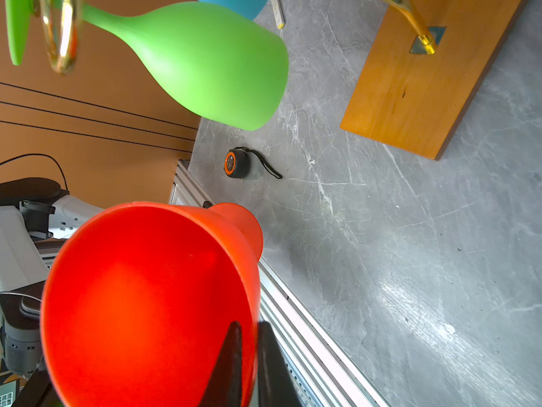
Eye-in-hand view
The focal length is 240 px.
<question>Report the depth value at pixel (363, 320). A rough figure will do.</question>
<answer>34 centimetres</answer>
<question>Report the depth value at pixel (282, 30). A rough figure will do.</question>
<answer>44 centimetres</answer>
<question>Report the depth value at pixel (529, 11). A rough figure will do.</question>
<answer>24 centimetres</answer>
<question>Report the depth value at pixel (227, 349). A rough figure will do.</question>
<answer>8 centimetres</answer>
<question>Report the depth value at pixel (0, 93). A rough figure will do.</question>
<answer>43 centimetres</answer>
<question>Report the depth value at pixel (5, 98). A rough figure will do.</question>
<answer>43 centimetres</answer>
